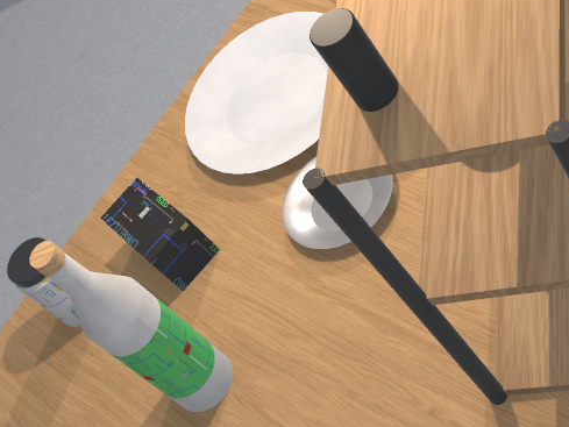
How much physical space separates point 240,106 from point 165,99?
45.08 inches

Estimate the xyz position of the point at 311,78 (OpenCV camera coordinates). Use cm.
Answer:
(3.5, -17.4, 149.8)

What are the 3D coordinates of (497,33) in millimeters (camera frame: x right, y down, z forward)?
(153, -130, 838)

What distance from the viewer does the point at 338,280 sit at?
1.310m

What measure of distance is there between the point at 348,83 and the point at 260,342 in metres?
0.548

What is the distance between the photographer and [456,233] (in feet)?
3.302

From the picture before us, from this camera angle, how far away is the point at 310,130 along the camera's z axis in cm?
144.0

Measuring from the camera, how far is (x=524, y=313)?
1.160m

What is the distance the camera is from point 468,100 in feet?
2.682

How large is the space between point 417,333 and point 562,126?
0.494 metres

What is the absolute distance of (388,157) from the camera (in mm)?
826

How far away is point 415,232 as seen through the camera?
4.244 ft

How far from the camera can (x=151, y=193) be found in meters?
1.421

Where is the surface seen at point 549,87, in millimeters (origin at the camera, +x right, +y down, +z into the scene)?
(180, -85, 789)

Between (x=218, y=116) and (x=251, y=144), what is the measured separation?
8.2 centimetres

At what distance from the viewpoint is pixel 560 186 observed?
0.981 m
